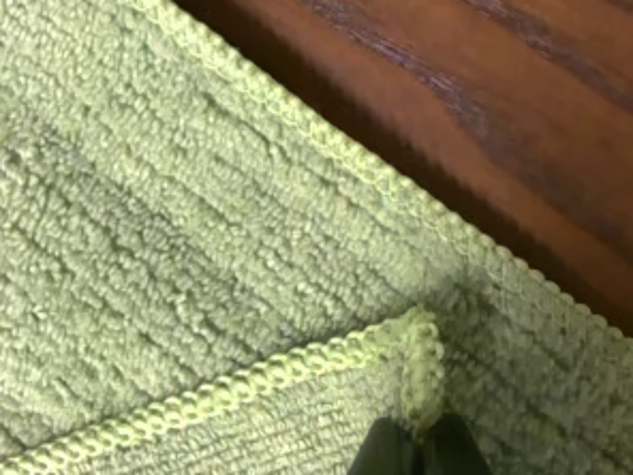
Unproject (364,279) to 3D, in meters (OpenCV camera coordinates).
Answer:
(0.008, 0.006, 0.104)

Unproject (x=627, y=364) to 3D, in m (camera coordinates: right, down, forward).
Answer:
(0.045, 0.019, 0.097)

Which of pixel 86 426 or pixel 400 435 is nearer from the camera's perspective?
pixel 400 435

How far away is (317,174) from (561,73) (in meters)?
0.040

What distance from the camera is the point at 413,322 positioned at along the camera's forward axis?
0.101 meters

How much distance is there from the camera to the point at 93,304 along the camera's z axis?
0.375ft

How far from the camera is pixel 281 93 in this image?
0.347 ft

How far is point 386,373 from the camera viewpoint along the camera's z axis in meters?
0.103

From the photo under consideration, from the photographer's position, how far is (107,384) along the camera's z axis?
0.375ft

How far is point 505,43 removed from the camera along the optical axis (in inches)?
4.01

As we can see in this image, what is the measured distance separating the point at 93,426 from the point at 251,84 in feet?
0.193

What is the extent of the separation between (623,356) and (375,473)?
1.75 inches

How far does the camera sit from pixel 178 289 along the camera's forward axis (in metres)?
0.111

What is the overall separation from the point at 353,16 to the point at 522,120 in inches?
1.22

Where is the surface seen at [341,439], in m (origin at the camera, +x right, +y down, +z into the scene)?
(0.004, 0.030, 0.106)

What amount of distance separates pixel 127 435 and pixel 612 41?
0.096 metres

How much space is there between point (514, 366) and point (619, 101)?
0.043m

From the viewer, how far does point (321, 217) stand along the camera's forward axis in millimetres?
105

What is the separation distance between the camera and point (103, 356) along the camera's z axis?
11.4 cm
